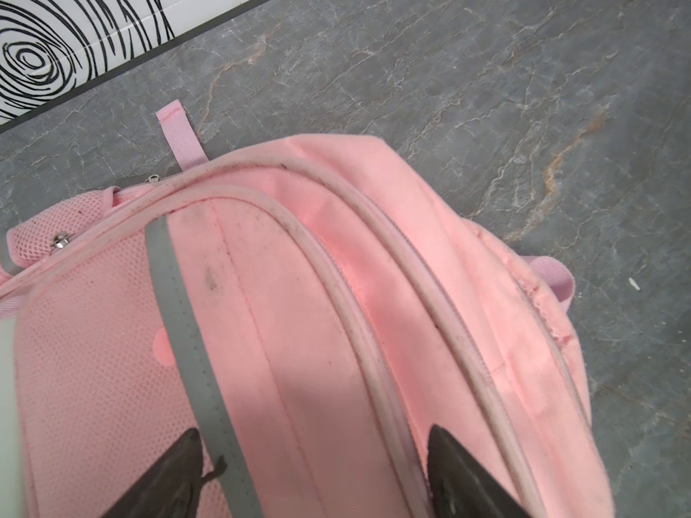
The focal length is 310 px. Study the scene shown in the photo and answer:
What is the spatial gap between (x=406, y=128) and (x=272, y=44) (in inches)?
6.39

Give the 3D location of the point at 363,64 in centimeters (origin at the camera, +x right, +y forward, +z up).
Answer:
(1.6, 29.6, 17.2)

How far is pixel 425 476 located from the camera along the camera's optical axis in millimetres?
95

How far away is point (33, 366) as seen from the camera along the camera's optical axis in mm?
128

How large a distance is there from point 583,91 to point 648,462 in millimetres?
260

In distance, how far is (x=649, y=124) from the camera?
10.56 inches

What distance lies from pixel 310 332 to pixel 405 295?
39 millimetres

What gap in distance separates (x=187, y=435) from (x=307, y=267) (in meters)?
0.062

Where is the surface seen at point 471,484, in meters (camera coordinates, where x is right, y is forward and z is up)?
(0.028, 0.071, -0.048)

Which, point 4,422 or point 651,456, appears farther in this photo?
point 651,456

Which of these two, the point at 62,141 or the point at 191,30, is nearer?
the point at 62,141

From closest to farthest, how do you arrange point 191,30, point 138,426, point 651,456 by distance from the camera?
point 138,426 < point 651,456 < point 191,30

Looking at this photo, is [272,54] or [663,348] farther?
[272,54]

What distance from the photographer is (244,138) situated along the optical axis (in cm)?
27.8

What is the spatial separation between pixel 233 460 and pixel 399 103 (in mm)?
280

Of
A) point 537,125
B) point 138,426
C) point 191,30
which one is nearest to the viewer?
point 138,426

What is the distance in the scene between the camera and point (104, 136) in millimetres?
285

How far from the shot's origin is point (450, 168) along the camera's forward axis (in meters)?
0.263

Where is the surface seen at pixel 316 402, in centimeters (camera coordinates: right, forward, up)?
(-1.1, 10.6, -4.7)

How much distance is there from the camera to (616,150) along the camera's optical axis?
263 millimetres

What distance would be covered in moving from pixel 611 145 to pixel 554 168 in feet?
0.155

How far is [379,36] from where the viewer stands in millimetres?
305

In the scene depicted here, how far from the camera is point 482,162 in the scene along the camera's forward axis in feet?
0.865
